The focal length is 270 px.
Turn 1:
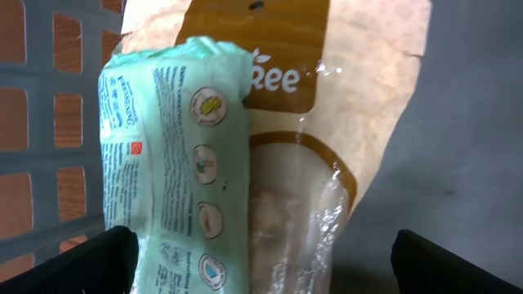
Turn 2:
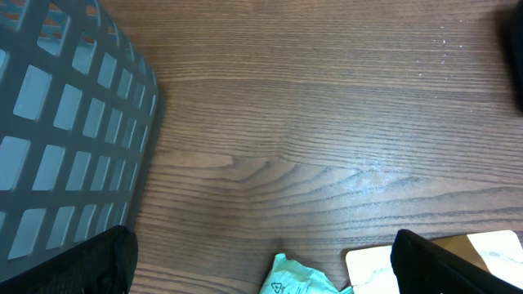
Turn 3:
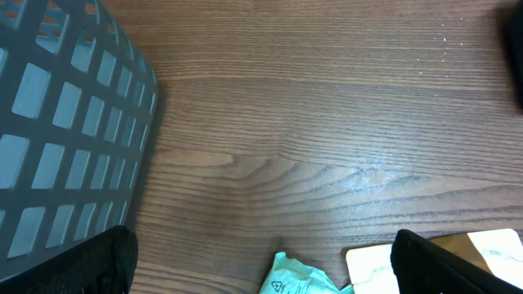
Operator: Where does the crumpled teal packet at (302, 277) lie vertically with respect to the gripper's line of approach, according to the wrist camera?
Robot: The crumpled teal packet at (302, 277) is 13.6 centimeters down.
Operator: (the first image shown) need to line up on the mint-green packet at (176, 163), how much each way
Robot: Move 3.0 centimeters to the left and 2.5 centimeters up.
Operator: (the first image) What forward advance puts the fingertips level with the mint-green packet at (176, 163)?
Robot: 1.3 centimeters ahead.
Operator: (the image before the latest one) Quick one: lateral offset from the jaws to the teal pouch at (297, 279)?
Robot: Probably 3.2 centimeters to the right.
